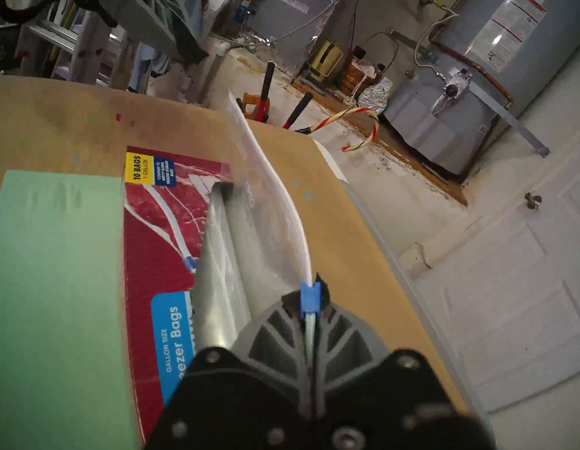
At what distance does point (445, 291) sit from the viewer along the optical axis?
1.326m

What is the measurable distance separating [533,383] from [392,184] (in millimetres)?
1039

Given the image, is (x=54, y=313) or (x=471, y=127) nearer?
(x=54, y=313)

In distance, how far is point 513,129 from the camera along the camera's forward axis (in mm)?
1317

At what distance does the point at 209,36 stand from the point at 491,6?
1299mm

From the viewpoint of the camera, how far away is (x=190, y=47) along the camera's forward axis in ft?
0.589

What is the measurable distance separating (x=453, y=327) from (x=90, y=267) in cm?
138.6

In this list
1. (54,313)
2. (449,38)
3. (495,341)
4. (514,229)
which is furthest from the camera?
(449,38)

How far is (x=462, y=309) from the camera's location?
116.4cm

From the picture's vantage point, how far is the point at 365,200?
58.79 inches

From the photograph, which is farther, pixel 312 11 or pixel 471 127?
pixel 471 127

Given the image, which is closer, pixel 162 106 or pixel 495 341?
pixel 162 106

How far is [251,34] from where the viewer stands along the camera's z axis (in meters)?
1.276

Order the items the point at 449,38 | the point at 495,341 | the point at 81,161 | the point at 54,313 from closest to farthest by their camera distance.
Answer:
the point at 54,313, the point at 81,161, the point at 495,341, the point at 449,38

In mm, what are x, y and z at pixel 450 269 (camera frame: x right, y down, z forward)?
(841, 229, 1364)

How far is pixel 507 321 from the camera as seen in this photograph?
0.924 meters

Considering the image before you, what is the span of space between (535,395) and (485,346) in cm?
30.1

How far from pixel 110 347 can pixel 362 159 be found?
1.341 meters

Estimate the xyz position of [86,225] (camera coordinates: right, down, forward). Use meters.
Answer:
(-0.155, 0.000, 0.201)

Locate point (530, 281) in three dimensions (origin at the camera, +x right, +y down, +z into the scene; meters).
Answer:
(0.925, 0.218, 0.914)

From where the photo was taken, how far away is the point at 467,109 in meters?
1.195

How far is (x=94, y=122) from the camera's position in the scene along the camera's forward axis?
0.264 meters

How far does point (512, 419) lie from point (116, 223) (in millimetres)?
1131
